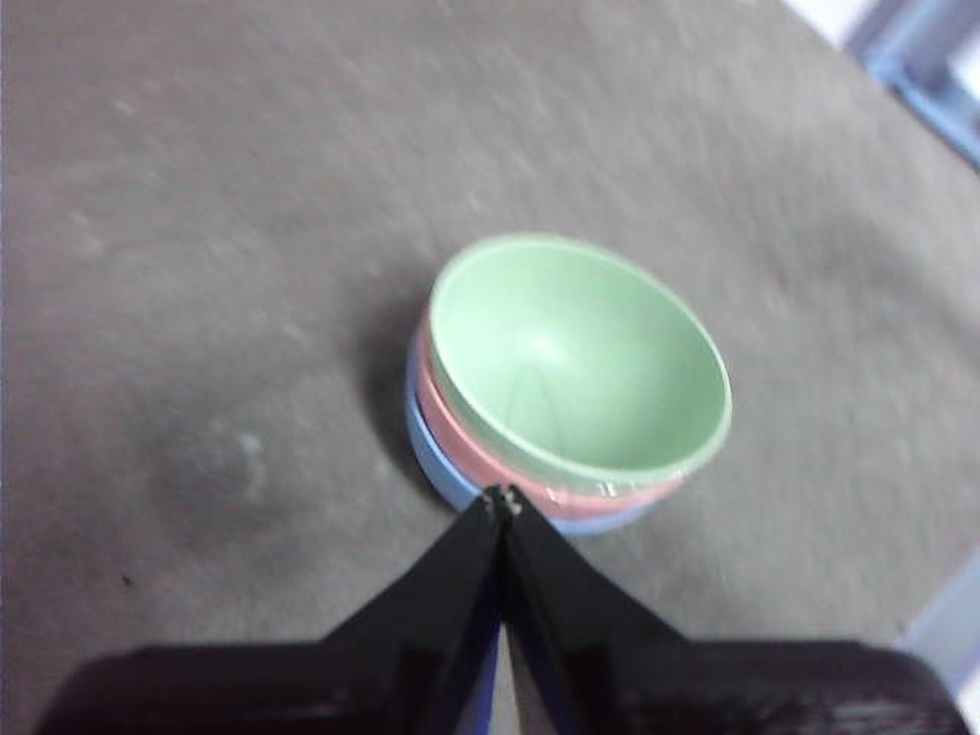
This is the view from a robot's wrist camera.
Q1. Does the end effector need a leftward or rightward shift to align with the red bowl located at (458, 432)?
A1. left

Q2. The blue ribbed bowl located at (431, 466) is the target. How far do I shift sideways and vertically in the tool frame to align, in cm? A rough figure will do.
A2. 3 cm left and 9 cm down

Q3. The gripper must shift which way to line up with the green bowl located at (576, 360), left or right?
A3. right

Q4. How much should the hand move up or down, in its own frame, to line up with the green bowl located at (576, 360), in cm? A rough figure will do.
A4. 7 cm down

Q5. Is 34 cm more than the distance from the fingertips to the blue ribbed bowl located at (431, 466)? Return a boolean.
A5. true

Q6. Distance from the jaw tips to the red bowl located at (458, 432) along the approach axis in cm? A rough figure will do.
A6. 16 cm

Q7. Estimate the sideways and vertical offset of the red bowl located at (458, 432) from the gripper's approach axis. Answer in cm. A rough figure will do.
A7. 2 cm left and 6 cm down

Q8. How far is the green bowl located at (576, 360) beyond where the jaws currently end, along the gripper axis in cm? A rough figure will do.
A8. 28 cm

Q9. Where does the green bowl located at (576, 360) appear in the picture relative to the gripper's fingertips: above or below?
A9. above

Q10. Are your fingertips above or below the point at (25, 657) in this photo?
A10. above

